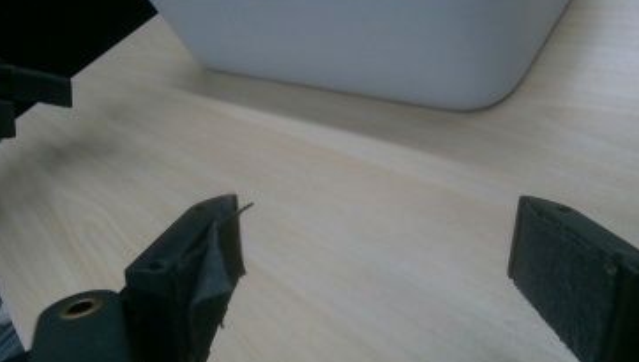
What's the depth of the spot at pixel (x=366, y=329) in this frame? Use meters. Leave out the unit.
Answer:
0.158
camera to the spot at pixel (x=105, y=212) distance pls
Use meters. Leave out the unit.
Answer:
0.279
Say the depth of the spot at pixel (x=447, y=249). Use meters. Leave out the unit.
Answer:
0.166
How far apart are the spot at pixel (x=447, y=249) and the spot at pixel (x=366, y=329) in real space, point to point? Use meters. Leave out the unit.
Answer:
0.049
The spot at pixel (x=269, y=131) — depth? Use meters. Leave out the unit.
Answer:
0.269
